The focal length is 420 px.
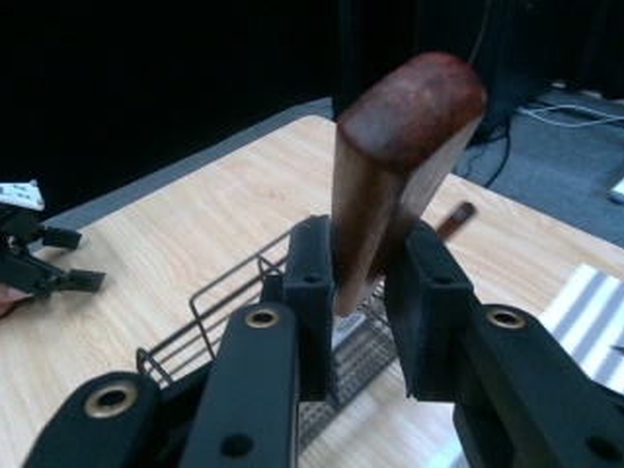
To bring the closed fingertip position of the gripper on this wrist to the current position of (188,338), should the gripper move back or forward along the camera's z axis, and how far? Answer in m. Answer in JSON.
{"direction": "forward", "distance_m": 0.317}

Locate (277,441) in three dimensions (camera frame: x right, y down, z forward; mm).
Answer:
(-4, 24, 48)

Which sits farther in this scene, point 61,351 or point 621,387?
point 61,351

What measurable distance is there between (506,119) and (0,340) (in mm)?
1986

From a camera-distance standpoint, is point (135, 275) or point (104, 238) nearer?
point (135, 275)

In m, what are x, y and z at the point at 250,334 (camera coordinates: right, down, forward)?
(-0.010, 0.016, 0.068)

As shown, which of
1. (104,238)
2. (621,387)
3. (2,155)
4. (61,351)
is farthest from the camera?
(2,155)

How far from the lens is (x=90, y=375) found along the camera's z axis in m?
0.41

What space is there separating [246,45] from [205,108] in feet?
0.71

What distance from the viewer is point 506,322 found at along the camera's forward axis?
0.07m

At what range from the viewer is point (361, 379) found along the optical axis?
1.204 feet

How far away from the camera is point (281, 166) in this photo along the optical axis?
2.114 feet

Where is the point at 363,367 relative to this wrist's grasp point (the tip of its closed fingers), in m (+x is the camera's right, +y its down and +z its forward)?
(0.037, 0.112, 0.269)

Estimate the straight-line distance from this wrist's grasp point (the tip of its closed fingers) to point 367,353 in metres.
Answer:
0.30

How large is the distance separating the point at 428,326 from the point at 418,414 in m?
0.31

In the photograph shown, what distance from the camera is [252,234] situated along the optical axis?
1.761ft

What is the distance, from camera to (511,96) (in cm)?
175.7

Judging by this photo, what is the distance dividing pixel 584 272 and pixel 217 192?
18.41 inches

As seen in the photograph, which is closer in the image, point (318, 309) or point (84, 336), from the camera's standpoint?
point (318, 309)

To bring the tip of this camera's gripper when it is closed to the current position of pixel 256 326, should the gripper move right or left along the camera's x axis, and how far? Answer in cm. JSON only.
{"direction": "left", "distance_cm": 1.9}

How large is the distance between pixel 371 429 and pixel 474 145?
1670mm

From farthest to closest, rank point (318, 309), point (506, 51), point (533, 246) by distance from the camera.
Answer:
point (506, 51) > point (533, 246) > point (318, 309)

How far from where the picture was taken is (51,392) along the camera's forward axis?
39.6cm

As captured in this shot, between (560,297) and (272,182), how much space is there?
391 millimetres

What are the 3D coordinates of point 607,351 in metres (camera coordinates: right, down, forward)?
(0.266, 0.106, 0.374)

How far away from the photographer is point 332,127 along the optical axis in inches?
28.38

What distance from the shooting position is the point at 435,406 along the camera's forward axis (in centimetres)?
35.3
